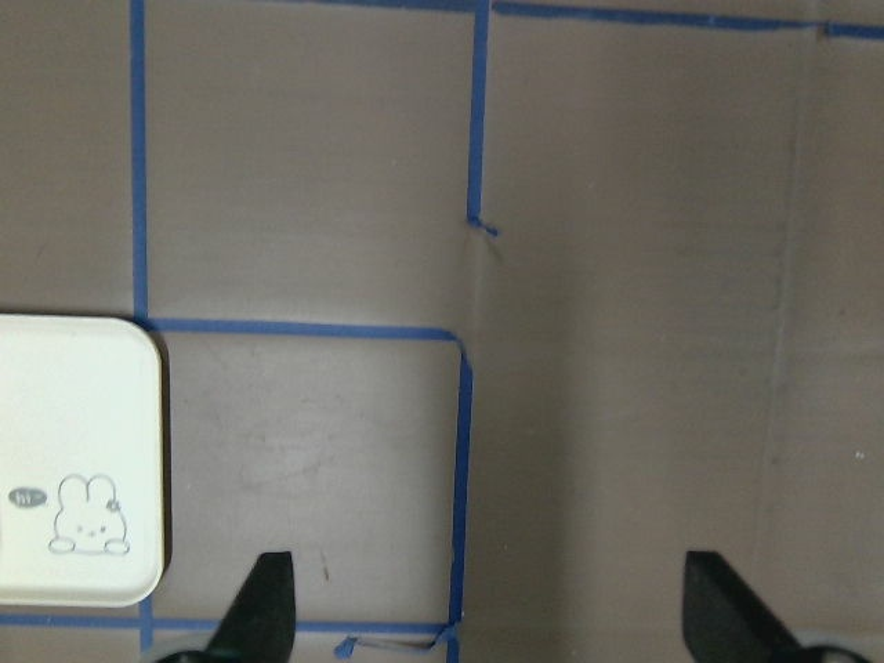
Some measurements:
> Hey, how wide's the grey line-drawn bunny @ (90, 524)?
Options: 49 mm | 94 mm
49 mm
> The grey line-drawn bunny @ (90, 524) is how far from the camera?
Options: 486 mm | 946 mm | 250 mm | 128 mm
486 mm
